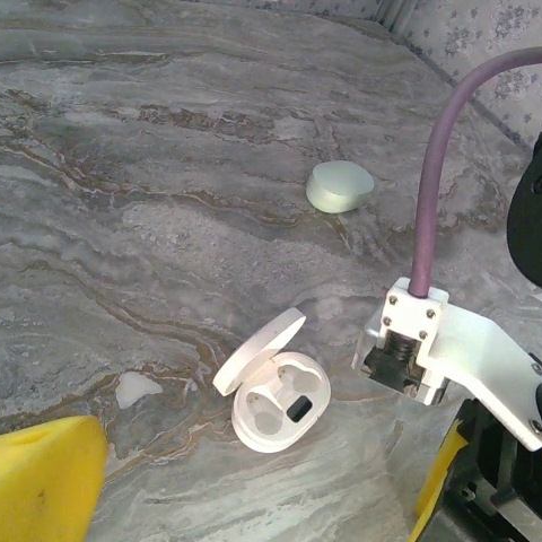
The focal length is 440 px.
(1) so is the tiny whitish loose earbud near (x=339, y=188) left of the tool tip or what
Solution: No
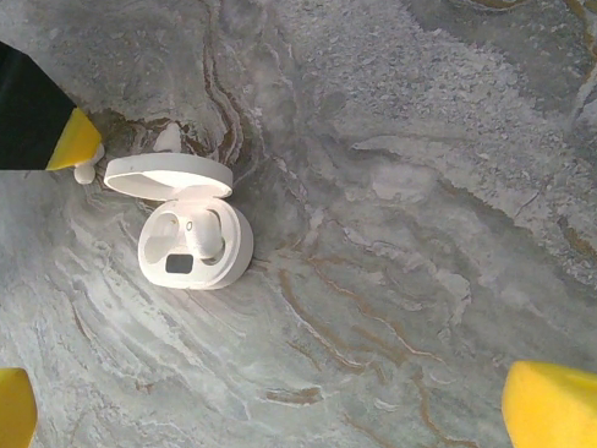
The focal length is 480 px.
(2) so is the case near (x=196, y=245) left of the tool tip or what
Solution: Yes
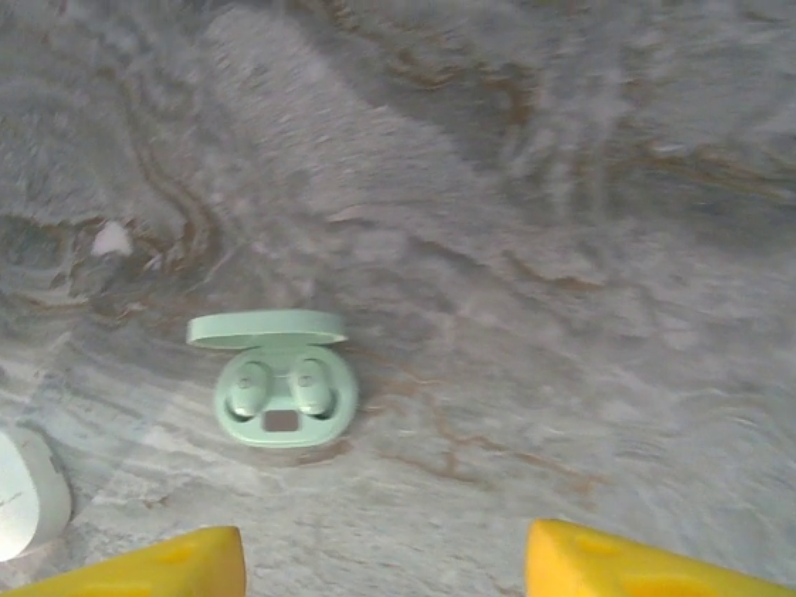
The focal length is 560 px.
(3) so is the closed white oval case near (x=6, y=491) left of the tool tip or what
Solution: Yes
